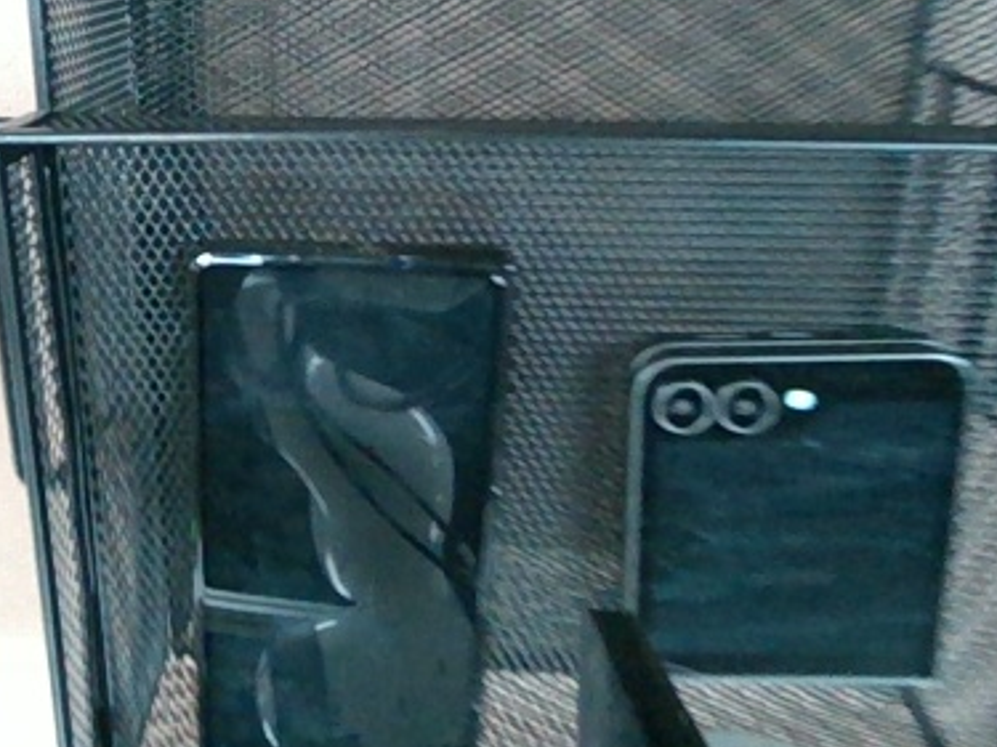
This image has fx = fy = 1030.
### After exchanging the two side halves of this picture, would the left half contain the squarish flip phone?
Yes

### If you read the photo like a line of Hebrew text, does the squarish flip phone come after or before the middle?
Before

